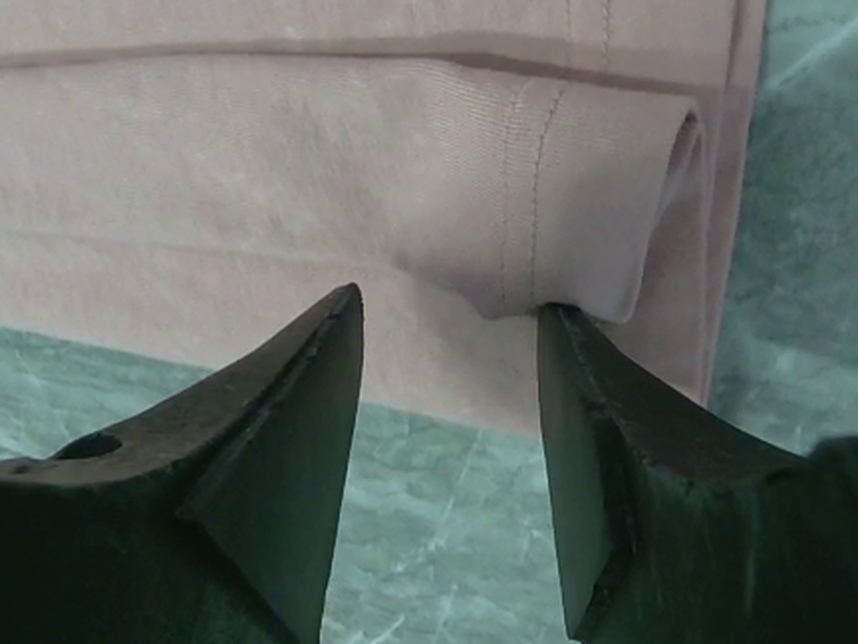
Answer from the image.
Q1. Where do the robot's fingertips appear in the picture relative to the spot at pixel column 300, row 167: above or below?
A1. In the picture, the robot's fingertips are below the spot at pixel column 300, row 167.

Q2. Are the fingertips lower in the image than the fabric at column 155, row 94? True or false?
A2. True.

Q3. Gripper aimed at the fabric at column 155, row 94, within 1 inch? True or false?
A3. false

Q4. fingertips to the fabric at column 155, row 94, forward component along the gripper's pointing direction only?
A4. It's 0.041 metres.

